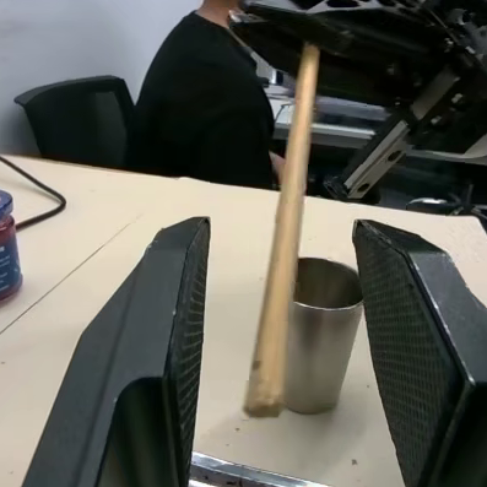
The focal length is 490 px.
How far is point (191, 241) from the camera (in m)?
0.079
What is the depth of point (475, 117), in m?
0.172
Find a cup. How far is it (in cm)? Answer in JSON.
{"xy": [323, 333], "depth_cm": 27.9}
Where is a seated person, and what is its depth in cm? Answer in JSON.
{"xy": [211, 81], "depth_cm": 87.9}
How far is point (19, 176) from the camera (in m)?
0.678
